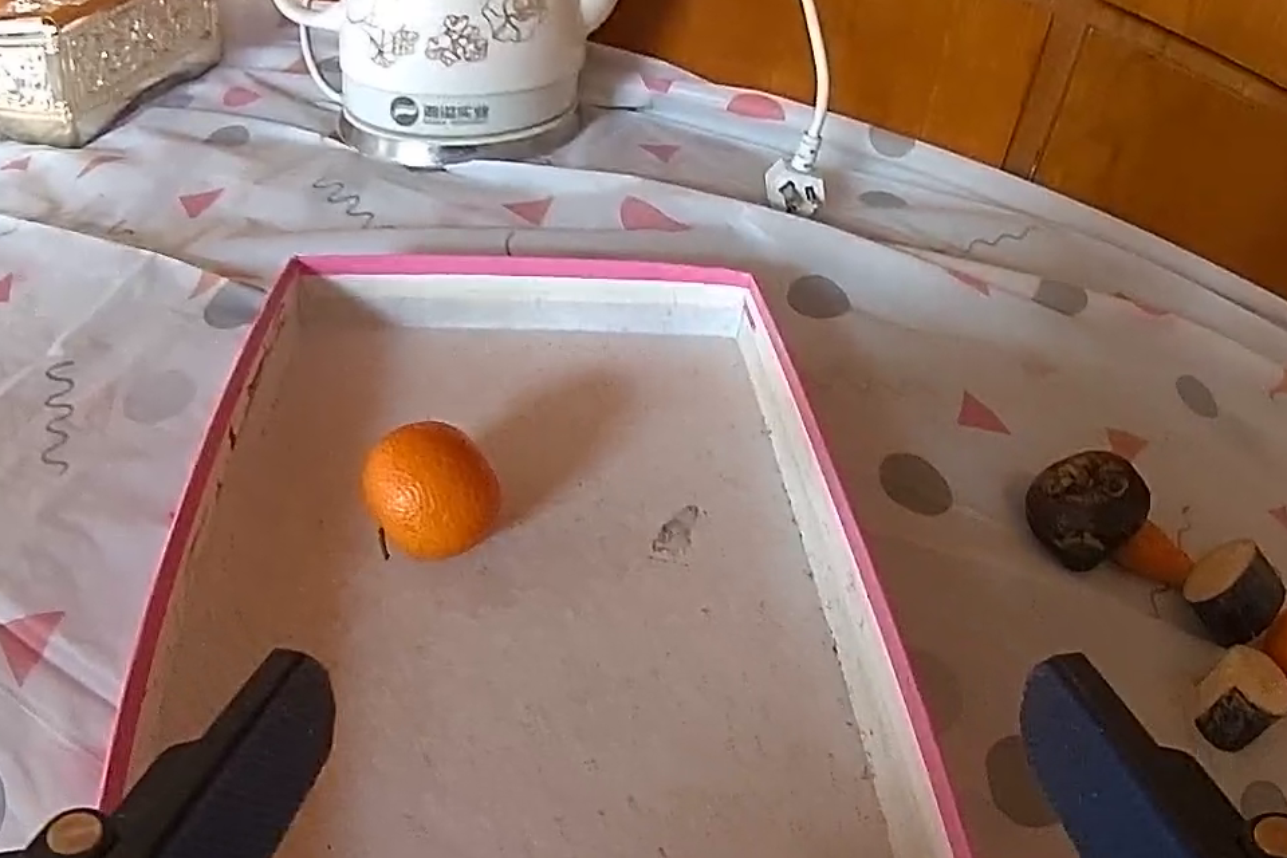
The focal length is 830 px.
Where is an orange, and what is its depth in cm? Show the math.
Location: (431, 489)
Opposite edges: (399, 427), (461, 554)
Size in pixels = √((461 - 399)² + (554 - 427)²) = 141 px
Physical size ≈ 3.8 cm
Distance from the camera = focal length × physical size / size in pixels = 830 × 3.8 / 141 = 22.4 cm
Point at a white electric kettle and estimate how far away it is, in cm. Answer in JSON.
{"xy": [455, 16], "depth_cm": 38.0}
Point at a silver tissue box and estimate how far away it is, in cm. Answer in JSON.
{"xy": [95, 46], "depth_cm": 39.9}
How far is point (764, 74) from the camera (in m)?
0.515
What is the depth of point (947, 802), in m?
0.165
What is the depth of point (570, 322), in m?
0.323
